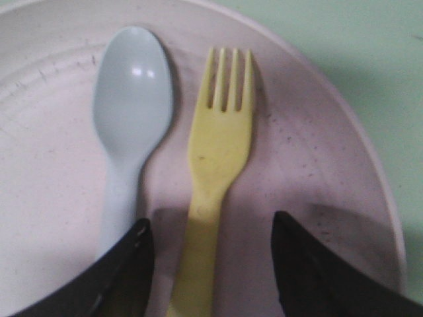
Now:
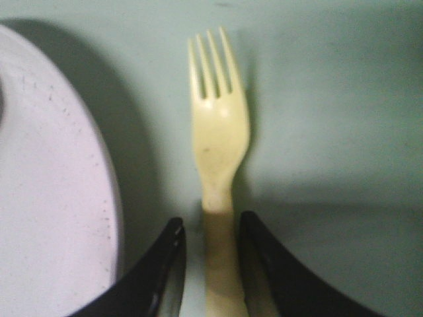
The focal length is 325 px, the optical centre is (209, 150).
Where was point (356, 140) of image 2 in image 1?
out of view
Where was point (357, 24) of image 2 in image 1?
out of view
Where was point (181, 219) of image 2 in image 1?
on the gripper
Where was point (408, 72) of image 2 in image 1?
out of view
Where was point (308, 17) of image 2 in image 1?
out of view
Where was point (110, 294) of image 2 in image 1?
on the gripper
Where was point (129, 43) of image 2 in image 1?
[331, 56]
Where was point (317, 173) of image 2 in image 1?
out of view
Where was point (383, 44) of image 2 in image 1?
out of view
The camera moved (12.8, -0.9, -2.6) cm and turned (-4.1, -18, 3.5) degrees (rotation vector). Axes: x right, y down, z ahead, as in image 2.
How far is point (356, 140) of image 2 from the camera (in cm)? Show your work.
Same point in image 1: out of view, so can't triangulate
Estimated depth ≈ 11.6 cm
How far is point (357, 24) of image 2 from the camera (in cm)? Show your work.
Same point in image 1: out of view, so can't triangulate
Estimated depth ≈ 11.8 cm
